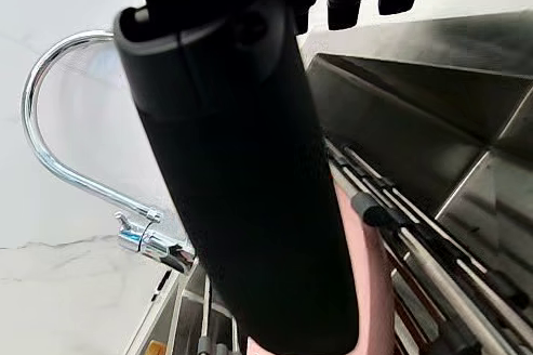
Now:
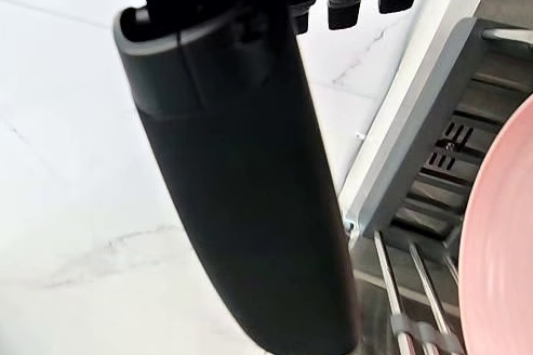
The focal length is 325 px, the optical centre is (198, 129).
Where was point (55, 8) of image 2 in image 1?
out of view
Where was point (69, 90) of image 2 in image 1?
out of view
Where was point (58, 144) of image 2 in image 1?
out of view
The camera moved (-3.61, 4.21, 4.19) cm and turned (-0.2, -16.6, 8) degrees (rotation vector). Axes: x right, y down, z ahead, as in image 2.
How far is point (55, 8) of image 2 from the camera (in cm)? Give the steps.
In image 1: out of view, so can't triangulate
Depth by eye ~ 48.7 cm
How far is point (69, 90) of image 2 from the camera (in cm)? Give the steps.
In image 1: out of view, so can't triangulate
Depth by eye ~ 49.4 cm
